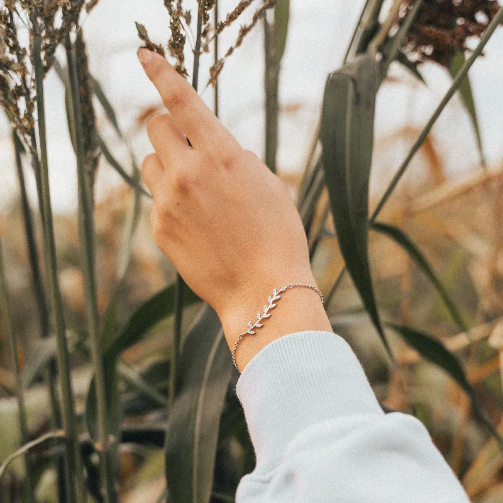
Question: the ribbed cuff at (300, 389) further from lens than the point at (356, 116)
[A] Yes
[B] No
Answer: B

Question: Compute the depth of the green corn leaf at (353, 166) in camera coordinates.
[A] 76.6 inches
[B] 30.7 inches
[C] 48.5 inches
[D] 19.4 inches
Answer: D

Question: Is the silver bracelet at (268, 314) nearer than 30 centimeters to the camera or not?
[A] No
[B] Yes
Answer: A

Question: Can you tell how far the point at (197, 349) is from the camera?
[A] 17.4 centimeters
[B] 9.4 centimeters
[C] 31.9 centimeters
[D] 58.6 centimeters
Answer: D

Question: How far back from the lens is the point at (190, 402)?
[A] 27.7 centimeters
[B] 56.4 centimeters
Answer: B

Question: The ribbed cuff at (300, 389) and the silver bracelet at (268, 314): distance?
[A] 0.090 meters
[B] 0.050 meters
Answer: B

